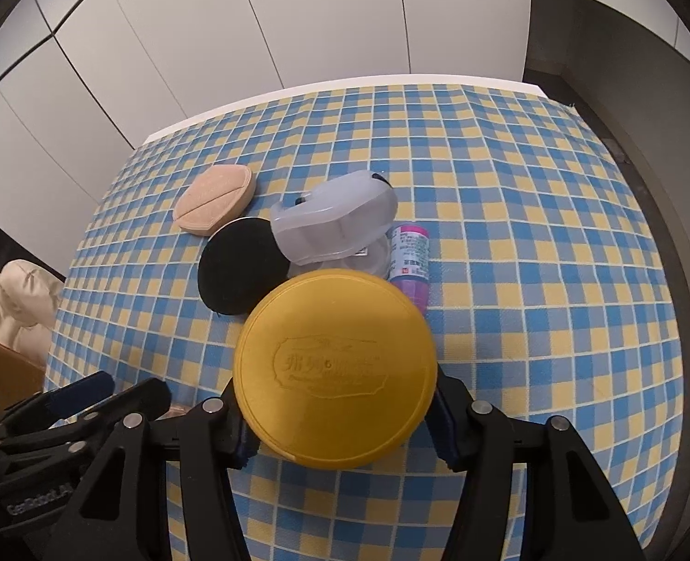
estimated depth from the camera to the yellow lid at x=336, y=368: 78 mm
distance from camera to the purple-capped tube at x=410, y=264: 136 mm
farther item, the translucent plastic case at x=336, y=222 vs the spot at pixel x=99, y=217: The spot at pixel x=99, y=217
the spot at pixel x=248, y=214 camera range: 184 mm
